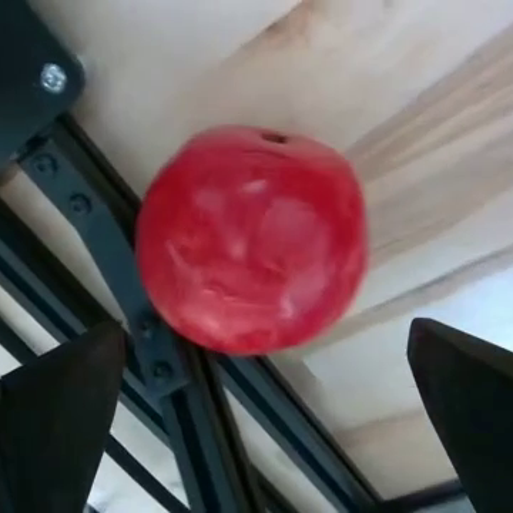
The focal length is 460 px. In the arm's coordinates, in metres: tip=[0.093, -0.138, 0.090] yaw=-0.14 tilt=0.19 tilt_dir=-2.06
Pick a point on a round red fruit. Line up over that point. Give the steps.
Round red fruit: pixel (251, 241)
Spot straight below the gripper: (265, 256)
Gap right in the picture ≈ -0.005 m
Gap up in the picture ≈ 0.003 m
Picture right, in the arm's axes = (cos(yaw), sin(yaw)) = (cos(-0.14), sin(-0.14)) = (0.990, -0.140)
Picture up, in the arm's axes = (-sin(yaw), cos(yaw)) = (0.140, 0.990)
Move = gap right · picture right + gap up · picture up = -0.005 · (0.990, -0.140) + 0.003 · (0.140, 0.990) = (-0.005, 0.004) m
Target = tip + move = (0.093, -0.138) + (-0.005, 0.004) = (0.088, -0.134) m
Length of the move = √((-0.005)² + 0.004²) = 0.006 m
Lined up before the move (within 0.02 m)? 0.006 < 0.02, so yes
